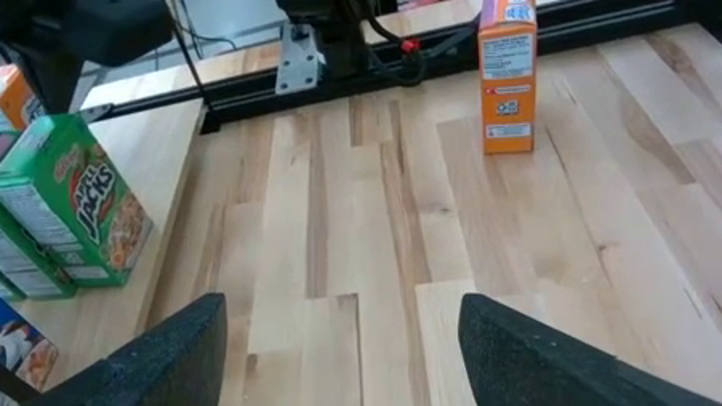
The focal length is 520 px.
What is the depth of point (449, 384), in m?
0.338
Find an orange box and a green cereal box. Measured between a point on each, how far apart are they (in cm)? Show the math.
Orange box: at (508, 27), depth ≈ 38.8 cm
Green cereal box: at (56, 183), depth ≈ 35.5 cm
Gap in the image plane ≈ 34.5 cm
Depth gap = 38.8 − 35.5 = 3.3 cm
Straight-line distance = √(gap in the image plane² + depth gap²) = √(34.5² + 3.3²) = 34.7 cm
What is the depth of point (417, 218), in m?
0.444
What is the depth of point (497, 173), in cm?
45.4
